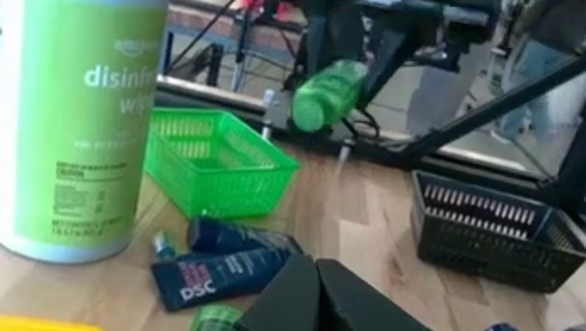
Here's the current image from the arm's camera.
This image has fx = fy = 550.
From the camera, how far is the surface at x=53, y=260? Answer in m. Somewhere near 0.384 m.
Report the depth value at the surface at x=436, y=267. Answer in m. 0.530 m, roughly.
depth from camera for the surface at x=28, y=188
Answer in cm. The camera is 36.4 cm from the surface at x=28, y=188.
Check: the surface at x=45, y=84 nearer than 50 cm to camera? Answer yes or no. Yes
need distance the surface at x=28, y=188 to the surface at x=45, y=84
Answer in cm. That's roughly 7.6 cm.
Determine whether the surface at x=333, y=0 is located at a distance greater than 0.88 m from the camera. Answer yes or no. No
